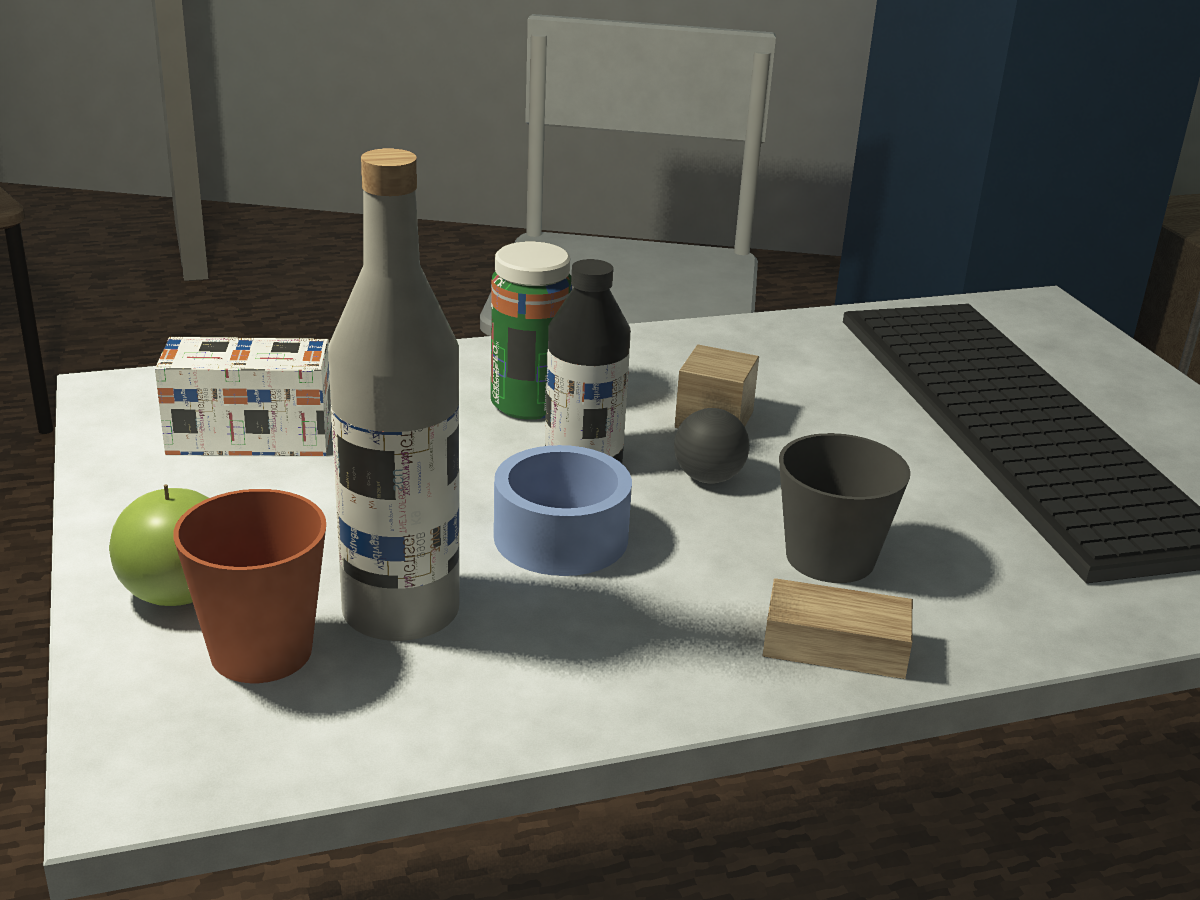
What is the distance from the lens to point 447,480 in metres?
0.863

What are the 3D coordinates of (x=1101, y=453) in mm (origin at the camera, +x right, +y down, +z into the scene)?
(394, 3, 1124)

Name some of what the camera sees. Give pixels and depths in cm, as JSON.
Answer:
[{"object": "cup", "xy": [838, 522], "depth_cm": 94.3}, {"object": "bottle", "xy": [588, 365], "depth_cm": 103.6}]

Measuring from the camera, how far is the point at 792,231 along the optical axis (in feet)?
12.541

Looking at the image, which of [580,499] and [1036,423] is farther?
[1036,423]

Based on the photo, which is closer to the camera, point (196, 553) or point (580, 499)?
point (196, 553)

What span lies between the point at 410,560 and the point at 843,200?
10.091 ft

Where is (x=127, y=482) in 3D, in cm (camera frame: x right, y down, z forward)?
(-34.6, 2.4, 104.8)

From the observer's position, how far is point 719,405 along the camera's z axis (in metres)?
1.136

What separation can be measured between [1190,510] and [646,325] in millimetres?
505

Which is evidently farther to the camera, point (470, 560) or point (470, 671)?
point (470, 560)

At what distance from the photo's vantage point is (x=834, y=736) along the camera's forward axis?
85.9cm

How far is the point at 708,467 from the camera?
105.5cm

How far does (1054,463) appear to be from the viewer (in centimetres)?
110.3

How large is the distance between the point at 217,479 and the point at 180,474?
0.029 m

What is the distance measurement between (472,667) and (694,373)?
35.1 centimetres

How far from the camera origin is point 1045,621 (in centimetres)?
95.1

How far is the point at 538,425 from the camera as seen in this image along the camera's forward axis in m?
1.152
